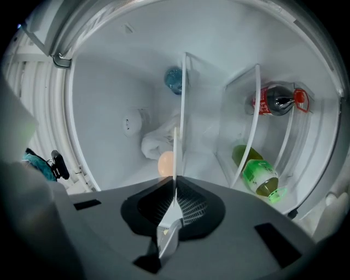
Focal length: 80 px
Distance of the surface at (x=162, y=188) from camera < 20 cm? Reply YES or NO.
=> YES
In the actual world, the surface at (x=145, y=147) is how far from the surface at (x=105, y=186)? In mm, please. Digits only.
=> 208
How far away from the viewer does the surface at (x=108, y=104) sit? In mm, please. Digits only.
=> 195
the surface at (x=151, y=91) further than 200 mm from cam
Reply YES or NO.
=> YES
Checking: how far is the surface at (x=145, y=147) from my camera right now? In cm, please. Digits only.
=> 33.3
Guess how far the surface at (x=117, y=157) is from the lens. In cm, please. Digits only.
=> 25.3
